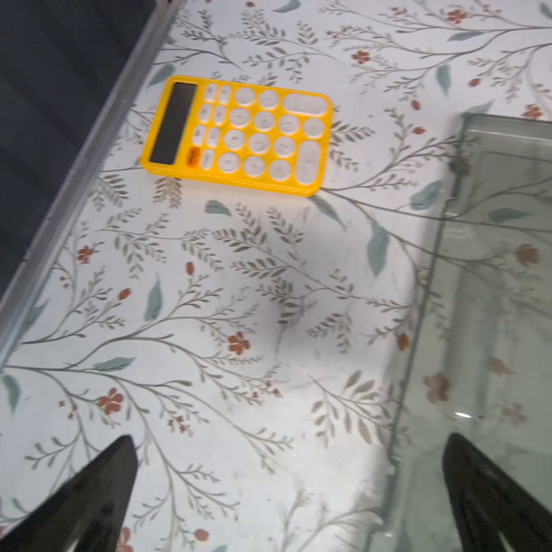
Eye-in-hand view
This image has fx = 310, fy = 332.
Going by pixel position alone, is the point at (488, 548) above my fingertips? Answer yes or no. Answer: No.
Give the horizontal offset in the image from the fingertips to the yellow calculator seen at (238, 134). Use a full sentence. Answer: The left-right offset of the yellow calculator seen at (238, 134) with respect to the end effector is 3.5 cm left.
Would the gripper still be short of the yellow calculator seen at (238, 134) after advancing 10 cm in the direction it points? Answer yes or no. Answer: Yes.
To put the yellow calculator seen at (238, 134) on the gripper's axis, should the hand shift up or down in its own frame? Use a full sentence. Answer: In the gripper frame, pointing straight at the yellow calculator seen at (238, 134) requires the gripper to move up.
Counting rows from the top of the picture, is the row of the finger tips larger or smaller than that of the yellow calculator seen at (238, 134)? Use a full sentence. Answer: The row number is larger for the finger tips.
